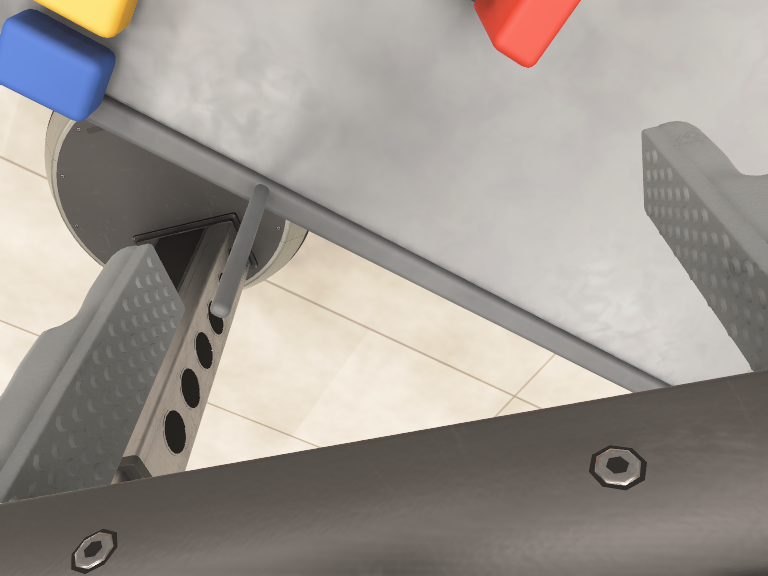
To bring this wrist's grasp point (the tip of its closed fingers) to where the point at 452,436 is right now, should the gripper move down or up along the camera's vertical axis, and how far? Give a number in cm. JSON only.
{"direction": "down", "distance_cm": 2.9}

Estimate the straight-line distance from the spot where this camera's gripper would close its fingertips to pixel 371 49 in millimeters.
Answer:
466

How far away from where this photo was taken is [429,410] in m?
2.03

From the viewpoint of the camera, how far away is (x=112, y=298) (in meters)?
0.14

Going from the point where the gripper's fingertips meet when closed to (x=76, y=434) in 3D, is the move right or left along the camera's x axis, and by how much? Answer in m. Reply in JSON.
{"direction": "left", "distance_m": 0.054}

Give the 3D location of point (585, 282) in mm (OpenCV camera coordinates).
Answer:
(217, -6, 712)

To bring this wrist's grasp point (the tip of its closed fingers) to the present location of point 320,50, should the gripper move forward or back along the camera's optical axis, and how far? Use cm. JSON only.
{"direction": "forward", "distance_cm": 42.4}

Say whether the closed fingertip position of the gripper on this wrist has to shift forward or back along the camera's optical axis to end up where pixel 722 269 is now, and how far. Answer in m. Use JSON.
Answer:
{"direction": "back", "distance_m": 0.045}

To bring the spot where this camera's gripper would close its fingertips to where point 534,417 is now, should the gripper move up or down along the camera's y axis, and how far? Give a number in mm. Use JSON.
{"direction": "down", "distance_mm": 27}

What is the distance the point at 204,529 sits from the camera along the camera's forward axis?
0.06m

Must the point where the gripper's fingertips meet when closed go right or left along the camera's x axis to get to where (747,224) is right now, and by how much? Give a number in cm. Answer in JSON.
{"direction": "right", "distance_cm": 5.4}

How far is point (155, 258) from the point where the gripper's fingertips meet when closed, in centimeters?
5.6

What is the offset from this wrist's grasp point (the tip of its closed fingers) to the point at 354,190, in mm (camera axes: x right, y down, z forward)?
(-31, -82, 500)

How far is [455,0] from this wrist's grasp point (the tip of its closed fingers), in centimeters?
46.4

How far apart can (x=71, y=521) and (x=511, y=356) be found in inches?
74.25

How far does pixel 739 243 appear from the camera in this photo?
100mm

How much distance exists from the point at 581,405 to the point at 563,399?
2.03m

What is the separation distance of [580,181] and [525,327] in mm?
176

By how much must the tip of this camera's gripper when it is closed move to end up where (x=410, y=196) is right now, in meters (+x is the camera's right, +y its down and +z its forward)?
(0.024, -0.076, 0.503)

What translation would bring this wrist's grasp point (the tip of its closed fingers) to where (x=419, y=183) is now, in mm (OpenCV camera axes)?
(33, -88, 495)
